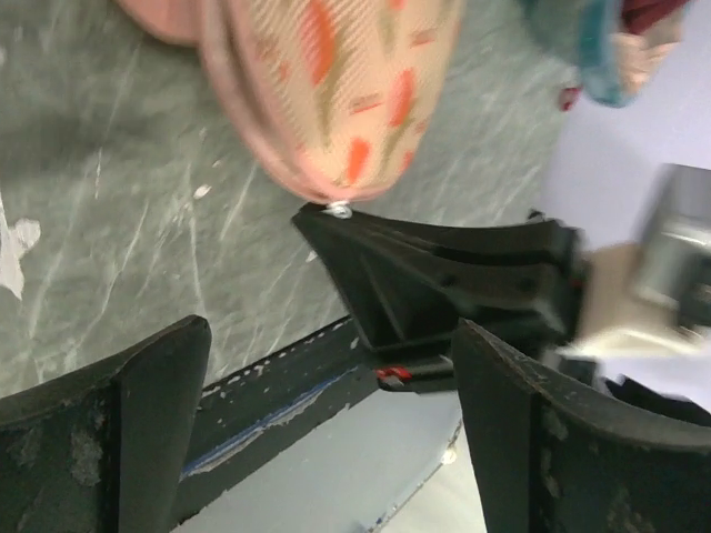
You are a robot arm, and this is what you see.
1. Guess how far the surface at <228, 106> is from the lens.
Looks like 6.8 in.
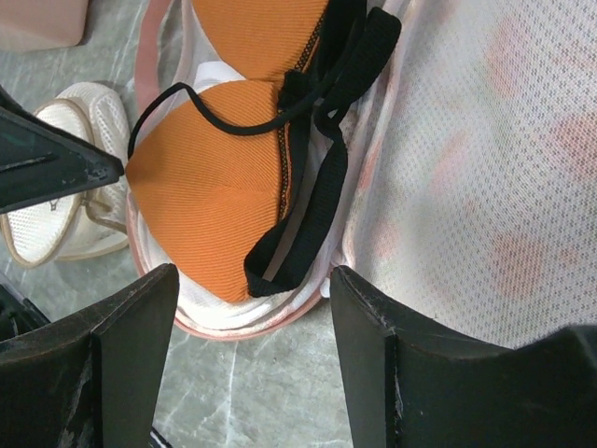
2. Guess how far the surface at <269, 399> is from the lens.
Looks like 9.9 in.
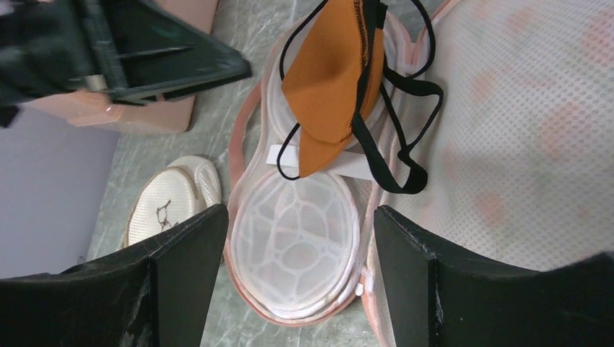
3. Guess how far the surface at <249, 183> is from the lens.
Looks like 14.1 in.
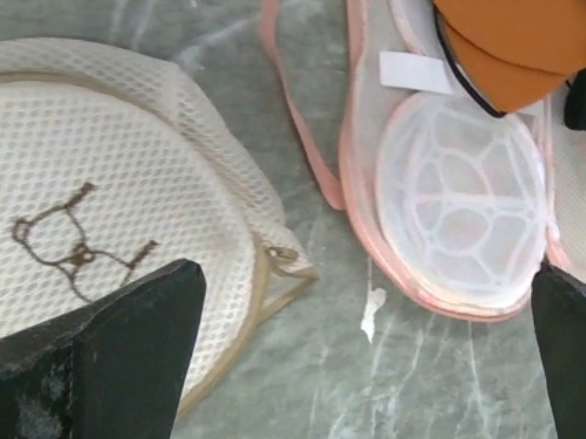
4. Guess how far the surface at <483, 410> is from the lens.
Looks like 15.7 in.
